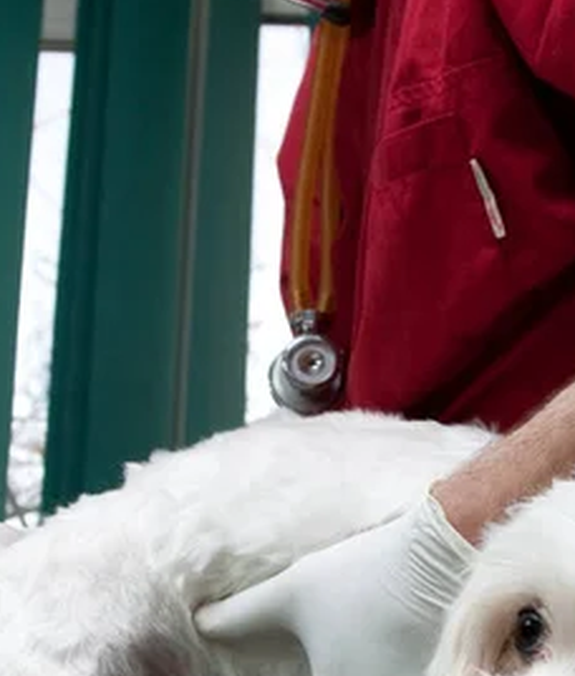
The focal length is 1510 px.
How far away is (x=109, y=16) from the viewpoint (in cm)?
216

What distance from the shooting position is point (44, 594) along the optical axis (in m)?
1.02

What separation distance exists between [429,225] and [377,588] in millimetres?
233

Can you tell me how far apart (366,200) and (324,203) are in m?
0.10

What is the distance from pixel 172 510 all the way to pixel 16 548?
121mm

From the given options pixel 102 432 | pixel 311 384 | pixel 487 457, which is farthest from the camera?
pixel 102 432

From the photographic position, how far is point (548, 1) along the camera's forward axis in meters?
0.85

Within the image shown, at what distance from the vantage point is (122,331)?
202cm

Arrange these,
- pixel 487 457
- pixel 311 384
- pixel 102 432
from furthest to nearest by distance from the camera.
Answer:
pixel 102 432 → pixel 311 384 → pixel 487 457

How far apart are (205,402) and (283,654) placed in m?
1.01

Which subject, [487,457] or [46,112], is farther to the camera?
[46,112]

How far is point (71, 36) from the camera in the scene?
2400 millimetres

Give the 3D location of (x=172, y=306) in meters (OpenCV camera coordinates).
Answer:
(-0.16, -0.04, 2.08)

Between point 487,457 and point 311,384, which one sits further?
point 311,384

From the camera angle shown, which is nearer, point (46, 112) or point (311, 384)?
point (311, 384)

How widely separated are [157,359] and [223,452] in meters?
0.97

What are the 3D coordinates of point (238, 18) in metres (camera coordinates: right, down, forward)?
(-0.07, -0.47, 2.20)

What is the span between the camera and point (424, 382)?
1054mm

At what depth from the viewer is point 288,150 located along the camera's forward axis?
4.49 ft

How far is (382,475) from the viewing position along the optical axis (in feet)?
3.28

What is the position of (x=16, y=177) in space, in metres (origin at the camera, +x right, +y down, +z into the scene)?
(-0.37, -0.22, 2.08)

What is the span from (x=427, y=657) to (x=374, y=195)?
0.99 ft

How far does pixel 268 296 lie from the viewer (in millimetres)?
2212
